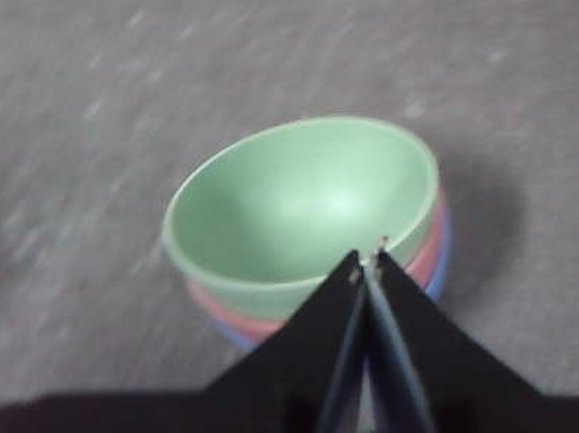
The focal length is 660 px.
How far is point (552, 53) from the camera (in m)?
0.542
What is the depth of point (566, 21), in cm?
56.4
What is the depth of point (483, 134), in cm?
50.0
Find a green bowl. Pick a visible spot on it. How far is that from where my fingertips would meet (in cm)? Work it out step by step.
Where the fingertips would meet: pixel (366, 266), depth ≈ 13.4 cm
Green bowl: pixel (263, 220), depth ≈ 43.6 cm
Forward = object depth - fingertip depth = 43.6 - 13.4 = 30.2 cm
Right of the fingertips ≈ -6.9 cm
Down from the fingertips ≈ 2.8 cm
Distance = √(forward² + right² + down²) = √(30.2² + (-6.9)² + 2.8²) = 31.1 cm
